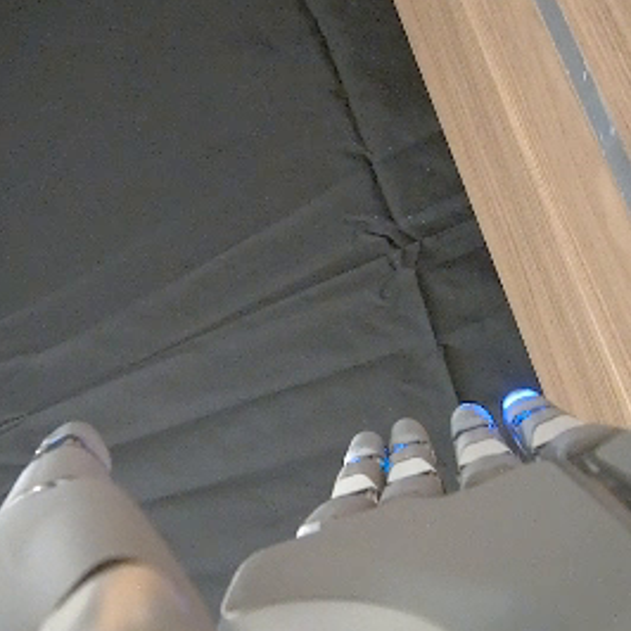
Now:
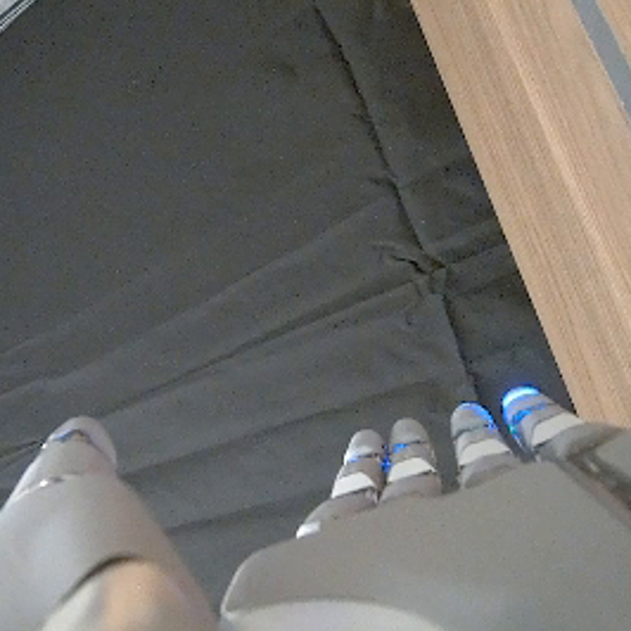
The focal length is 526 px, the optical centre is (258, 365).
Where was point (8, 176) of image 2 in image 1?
out of view
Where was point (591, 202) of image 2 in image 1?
[545, 171]
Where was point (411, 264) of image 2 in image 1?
[384, 238]
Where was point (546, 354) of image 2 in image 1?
[511, 325]
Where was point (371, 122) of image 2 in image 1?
[346, 97]
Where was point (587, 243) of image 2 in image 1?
[542, 211]
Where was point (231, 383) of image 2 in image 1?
[209, 357]
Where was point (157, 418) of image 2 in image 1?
[137, 393]
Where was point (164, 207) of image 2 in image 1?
[143, 183]
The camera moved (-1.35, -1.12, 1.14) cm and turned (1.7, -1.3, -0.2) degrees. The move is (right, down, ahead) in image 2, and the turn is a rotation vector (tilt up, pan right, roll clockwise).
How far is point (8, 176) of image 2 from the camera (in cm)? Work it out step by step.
Match in image 1: out of view, so can't triangulate
Estimated depth ≈ 94.1 cm
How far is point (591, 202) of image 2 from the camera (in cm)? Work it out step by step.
Match in image 1: (545, 171)
Lens distortion: small, but non-square pixels can throw off triangulation
Estimated depth ≈ 31.8 cm
